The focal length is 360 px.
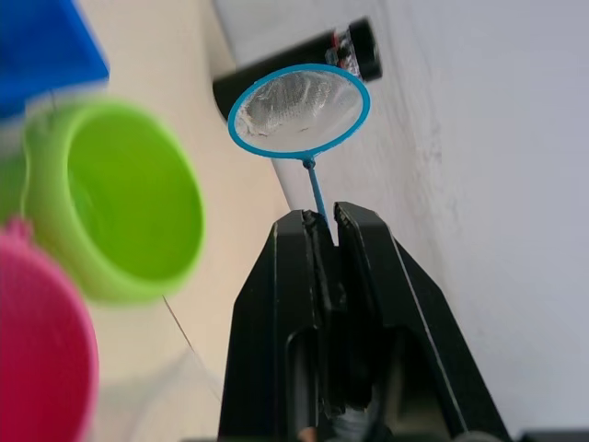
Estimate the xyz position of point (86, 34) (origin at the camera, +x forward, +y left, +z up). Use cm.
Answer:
(21.8, 12.8, 11.2)

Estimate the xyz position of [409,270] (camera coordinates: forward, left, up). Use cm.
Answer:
(6.6, -2.1, -0.9)

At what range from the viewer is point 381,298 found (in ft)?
0.20

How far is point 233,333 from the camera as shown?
0.06 metres

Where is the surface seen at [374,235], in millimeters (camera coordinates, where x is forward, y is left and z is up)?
(71, -16, -3)

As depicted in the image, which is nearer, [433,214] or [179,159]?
[179,159]

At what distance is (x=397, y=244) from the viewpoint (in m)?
0.07

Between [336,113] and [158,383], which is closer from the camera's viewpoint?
[336,113]

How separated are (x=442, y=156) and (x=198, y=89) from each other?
0.43m

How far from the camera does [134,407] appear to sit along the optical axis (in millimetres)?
259

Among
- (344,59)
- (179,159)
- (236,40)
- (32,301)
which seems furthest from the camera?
(236,40)

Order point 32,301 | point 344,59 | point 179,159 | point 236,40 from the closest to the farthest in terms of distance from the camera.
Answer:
point 32,301 < point 179,159 < point 344,59 < point 236,40

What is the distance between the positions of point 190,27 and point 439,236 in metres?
0.57

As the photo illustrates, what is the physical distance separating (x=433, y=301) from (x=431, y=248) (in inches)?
28.37

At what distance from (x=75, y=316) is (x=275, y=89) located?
147 mm

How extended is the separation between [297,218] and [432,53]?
60.0 cm

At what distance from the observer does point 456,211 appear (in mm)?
690

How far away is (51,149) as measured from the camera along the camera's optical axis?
0.17 metres

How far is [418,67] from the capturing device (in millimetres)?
585

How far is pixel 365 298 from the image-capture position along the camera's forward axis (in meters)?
0.06

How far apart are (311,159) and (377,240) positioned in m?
0.12

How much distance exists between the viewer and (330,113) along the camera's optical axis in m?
0.19
